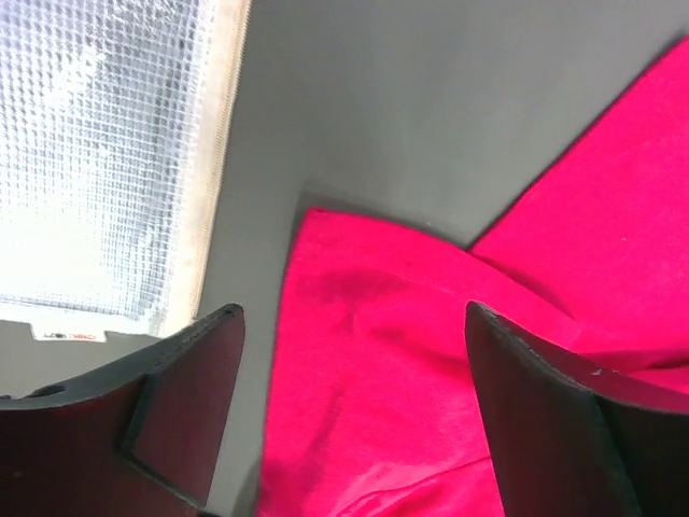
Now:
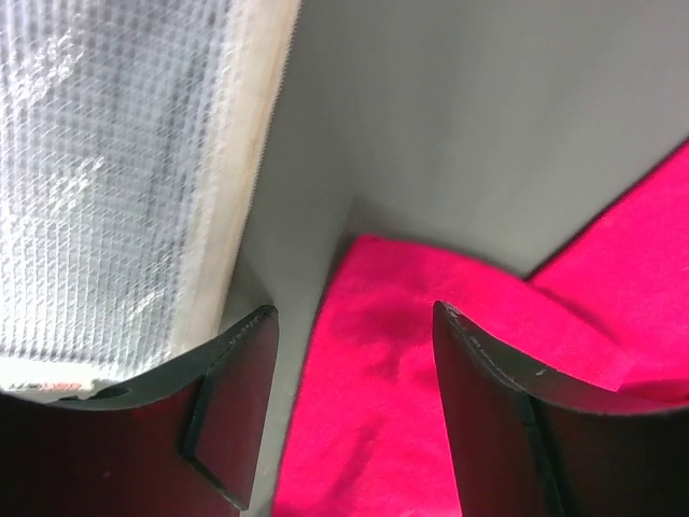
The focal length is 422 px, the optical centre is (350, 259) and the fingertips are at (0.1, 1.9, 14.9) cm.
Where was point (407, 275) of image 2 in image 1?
[357, 244]
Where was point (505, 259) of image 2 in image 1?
[444, 230]
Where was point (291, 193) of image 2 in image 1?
[252, 175]
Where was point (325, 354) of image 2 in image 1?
[295, 315]
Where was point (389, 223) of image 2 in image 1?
[336, 198]
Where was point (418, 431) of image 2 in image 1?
[380, 387]
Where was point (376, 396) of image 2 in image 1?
[341, 354]
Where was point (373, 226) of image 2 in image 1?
[322, 200]
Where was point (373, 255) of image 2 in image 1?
[325, 226]
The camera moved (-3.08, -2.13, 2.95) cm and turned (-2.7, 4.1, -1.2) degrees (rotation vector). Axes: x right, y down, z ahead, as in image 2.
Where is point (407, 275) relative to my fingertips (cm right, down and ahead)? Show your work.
In image 1: (357, 244)
Lens distortion: small
Corrected for the turn = (357, 244) rotated by (2.7, -4.1, 1.2) degrees = (327, 224)
Disparity in x = 327 - 407 = -80 px
Pixels from centre = 327 - 350 = -23 px
Depth = (focal length * move right - pixels from centre * move ahead) / disparity = (422 * (-3.08) - (-23) * 2.95) / (-80) = (-1299.76 - (-67.85)) / (-80) = -1231.91 / (-80) = 15.4 cm
Right of the camera = (x - centre x) * depth / focal length = (407 - 350) * 15.4 / 422 = 2.1 cm
Down from the camera = (y - centre y) * depth / focal length = (275 - 259) * 15.4 / 422 = 0.6 cm
Offset = (right, down, depth) - fingertips = (2.1, 0.6, 15.4) - (0.1, 1.9, 14.9) = (2.0, -1.3, 0.5) cm
Between the fingers? maybe
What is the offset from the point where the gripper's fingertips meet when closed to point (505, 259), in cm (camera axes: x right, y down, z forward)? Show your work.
In image 1: (444, 230)
Lens distortion: small
Corrected for the turn = (444, 230) rotated by (2.7, -4.1, 1.2) degrees = (414, 212)
Disparity in x = 414 - 505 = -91 px
Pixels from centre = 414 - 350 = 64 px
Depth = (focal length * move right - pixels from centre * move ahead) / disparity = (422 * (-3.08) - 64 * 2.95) / (-91) = (-1299.76 - 188.8) / (-91) = -1488.56 / (-91) = 16.4 cm
Right of the camera = (x - centre x) * depth / focal length = (505 - 350) * 16.4 / 422 = 6.0 cm
Down from the camera = (y - centre y) * depth / focal length = (259 - 259) * 16.4 / 422 = 0.0 cm
Offset = (right, down, depth) - fingertips = (6.0, 0.0, 16.4) - (0.1, 1.9, 14.9) = (5.9, -1.9, 1.5) cm
Between the fingers? no
